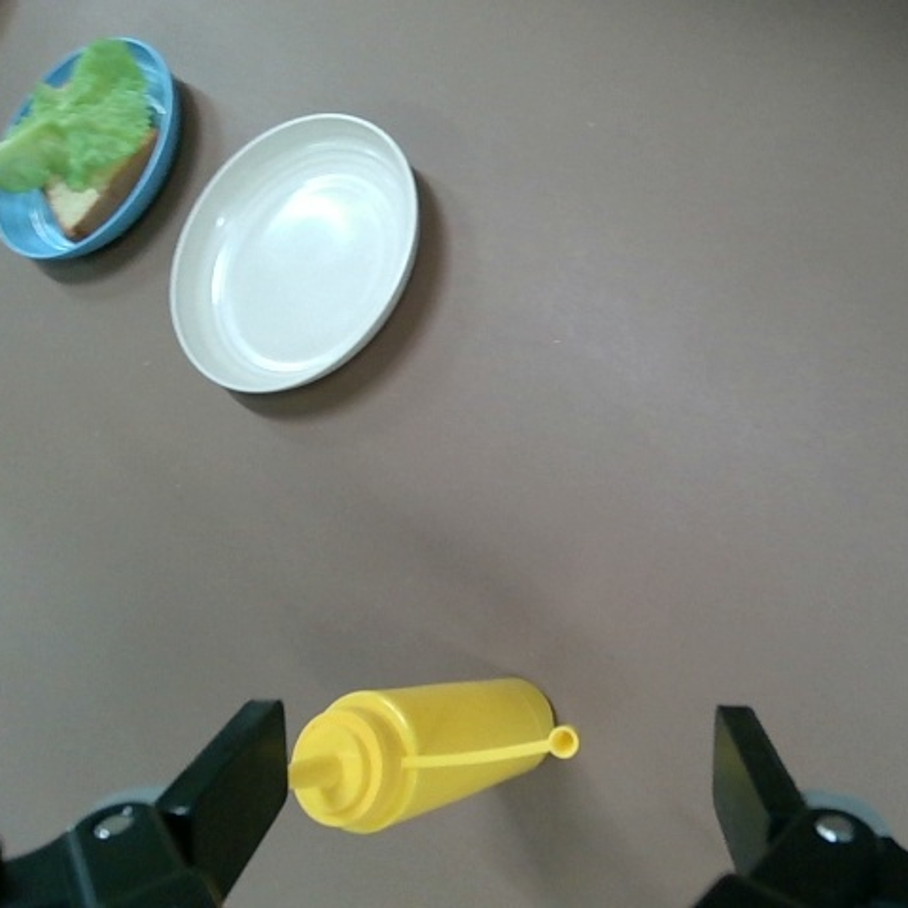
Question: How distant is the cream-white plate located at (296,250) from the gripper fingertips, in millimeters? Number only.
Answer: 431

Question: How far is the fingertip position from the yellow squeeze bottle located at (396,755), in millimeters? Number only.
Answer: 105

